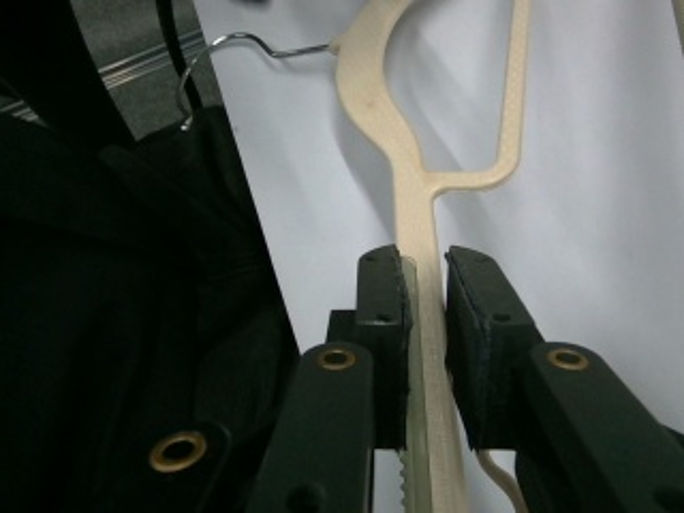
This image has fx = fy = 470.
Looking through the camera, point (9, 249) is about 0.20 m away.
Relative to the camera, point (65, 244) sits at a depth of 0.22 m.
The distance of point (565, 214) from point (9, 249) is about 0.22 m.
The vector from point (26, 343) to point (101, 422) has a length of 0.04 m.
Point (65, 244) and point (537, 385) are 0.22 m apart.
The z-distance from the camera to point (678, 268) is 0.13 m.
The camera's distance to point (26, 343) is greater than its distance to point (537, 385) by 0.14 m.
